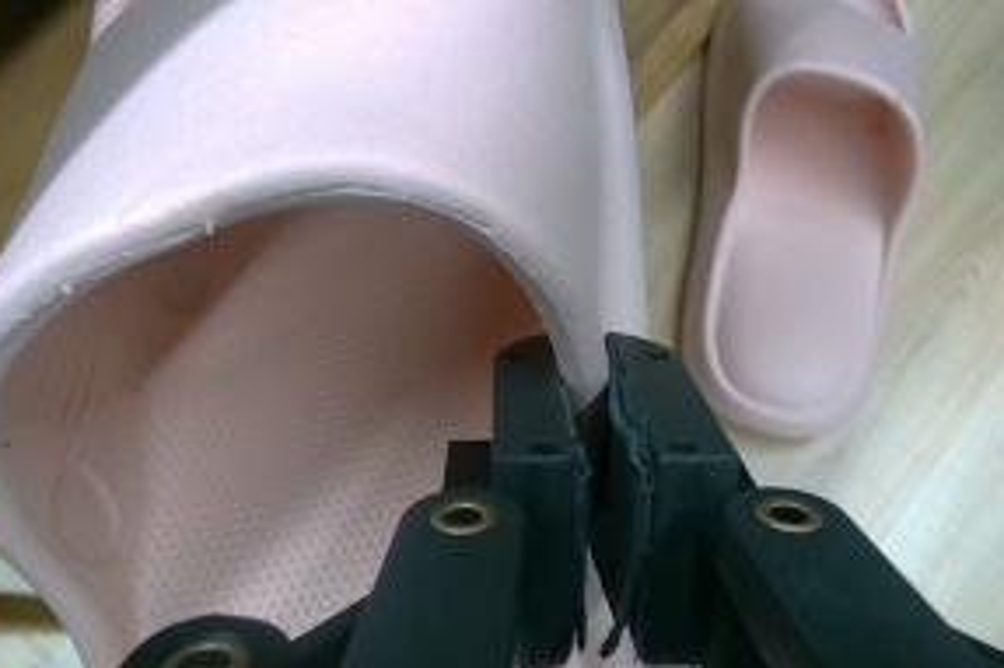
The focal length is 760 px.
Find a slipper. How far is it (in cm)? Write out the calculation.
Pixel: (813, 78)
Opposite edges: (701, 204), (896, 224)
Apparent size = sqrt((896 - 701)**2 + (224 - 204)**2) = 196 px
Physical size ~ 9.0 cm
Depth = focal length * physical size / apparent size = 760 * 9.0 / 196 = 34.9 cm
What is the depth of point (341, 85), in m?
0.097
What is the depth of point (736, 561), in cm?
7.4
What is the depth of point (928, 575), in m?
0.343
